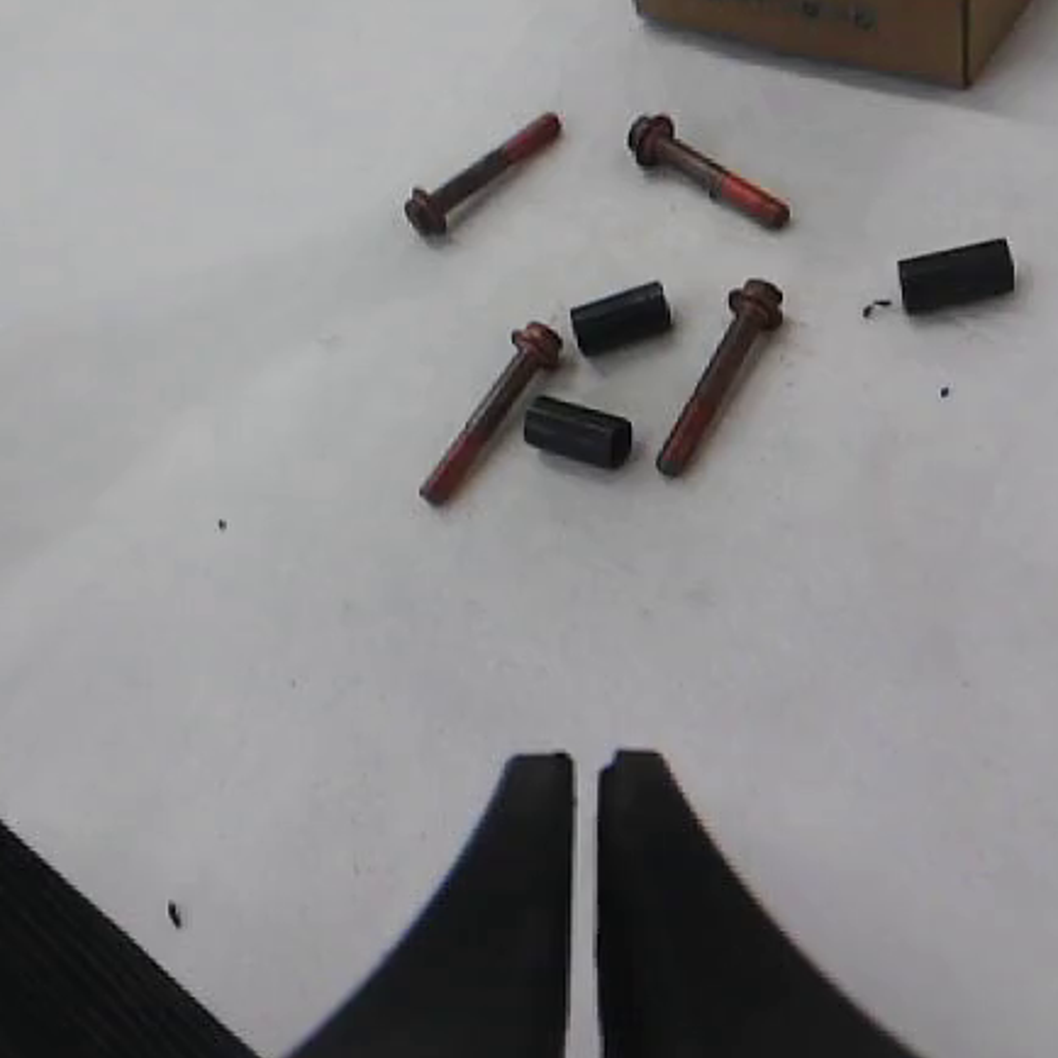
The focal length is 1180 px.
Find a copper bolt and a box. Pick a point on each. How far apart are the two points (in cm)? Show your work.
Copper bolt: at (654, 147), depth: about 46.0 cm
Box: at (925, 15), depth: about 42.6 cm
Offset in the image plane: about 10.1 cm
Depth offset = 46.0 - 42.6 = 3.4 cm
Total distance = sqrt(offset in the image plane^2 + depth offset^2) = sqrt(10.1^2 + 3.4^2) = 10.7 cm
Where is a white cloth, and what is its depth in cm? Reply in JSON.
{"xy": [981, 661], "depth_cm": 33.4}
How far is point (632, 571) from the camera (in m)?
0.38
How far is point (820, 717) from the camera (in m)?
0.34
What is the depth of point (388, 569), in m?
0.41
